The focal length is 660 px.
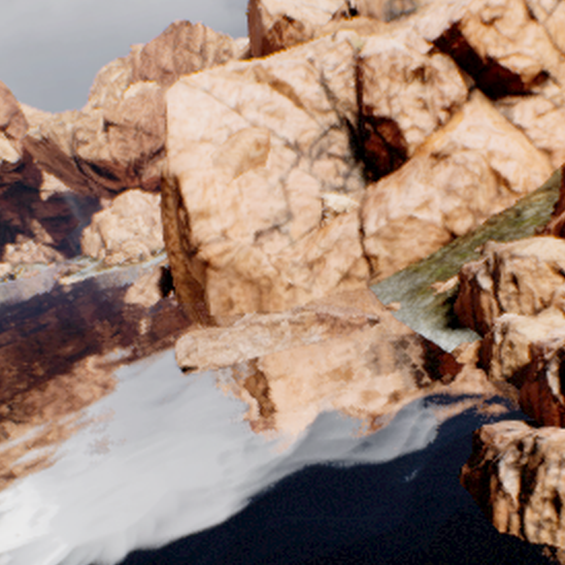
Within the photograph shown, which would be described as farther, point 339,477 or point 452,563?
point 339,477

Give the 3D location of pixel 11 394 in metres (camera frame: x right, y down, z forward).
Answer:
(-19.10, 8.13, 46.84)

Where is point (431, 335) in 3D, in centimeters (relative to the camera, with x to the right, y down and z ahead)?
(845, 307, 3691)

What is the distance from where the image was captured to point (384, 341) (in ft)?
125

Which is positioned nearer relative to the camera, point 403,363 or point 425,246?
point 403,363

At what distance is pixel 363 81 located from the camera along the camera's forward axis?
6292cm

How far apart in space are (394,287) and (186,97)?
27.6 m

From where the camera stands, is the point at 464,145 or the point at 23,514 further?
the point at 464,145

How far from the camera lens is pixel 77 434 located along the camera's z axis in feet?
115

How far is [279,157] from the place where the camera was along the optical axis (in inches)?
2526

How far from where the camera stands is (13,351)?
207 ft

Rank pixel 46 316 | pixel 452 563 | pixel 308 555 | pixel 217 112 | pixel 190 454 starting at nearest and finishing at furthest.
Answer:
pixel 452 563 → pixel 308 555 → pixel 190 454 → pixel 217 112 → pixel 46 316

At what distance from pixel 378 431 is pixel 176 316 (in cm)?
3721

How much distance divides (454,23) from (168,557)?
5202cm

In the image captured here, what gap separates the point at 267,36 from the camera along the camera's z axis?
76.0m

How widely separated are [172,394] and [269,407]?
26.9 ft

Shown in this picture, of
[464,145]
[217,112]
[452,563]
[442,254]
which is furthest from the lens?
[217,112]

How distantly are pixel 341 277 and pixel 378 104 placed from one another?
16.8 metres

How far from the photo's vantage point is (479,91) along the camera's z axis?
61190 mm

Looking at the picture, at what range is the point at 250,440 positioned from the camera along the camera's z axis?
2853cm

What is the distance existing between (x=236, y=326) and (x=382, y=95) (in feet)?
95.1

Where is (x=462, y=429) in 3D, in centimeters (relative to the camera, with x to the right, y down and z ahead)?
(700, 571, 2462)

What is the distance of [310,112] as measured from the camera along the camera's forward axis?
2566 inches
